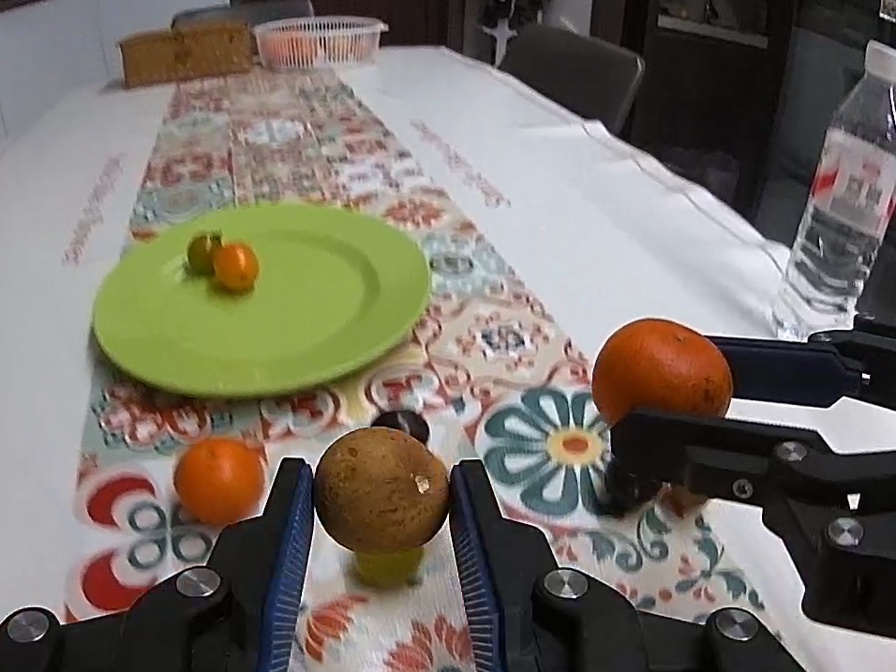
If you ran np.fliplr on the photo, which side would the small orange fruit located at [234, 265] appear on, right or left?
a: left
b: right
b
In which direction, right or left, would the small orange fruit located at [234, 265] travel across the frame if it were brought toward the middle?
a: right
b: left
a
